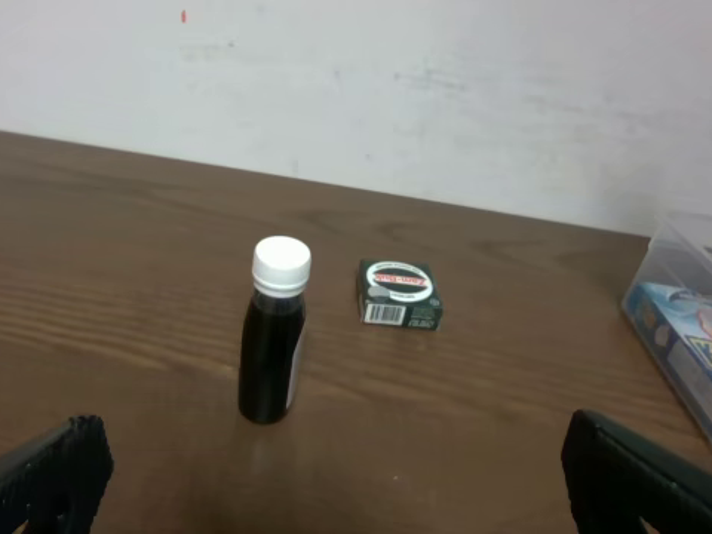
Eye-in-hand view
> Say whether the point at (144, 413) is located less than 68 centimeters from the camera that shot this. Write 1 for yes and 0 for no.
1
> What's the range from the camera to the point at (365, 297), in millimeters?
Around 384 millimeters.
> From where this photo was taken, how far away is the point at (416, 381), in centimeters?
Around 34.6 centimeters.
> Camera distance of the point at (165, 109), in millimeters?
Around 563 millimeters.
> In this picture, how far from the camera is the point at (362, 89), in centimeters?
Around 54.8 centimeters.
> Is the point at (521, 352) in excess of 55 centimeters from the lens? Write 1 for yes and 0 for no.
0
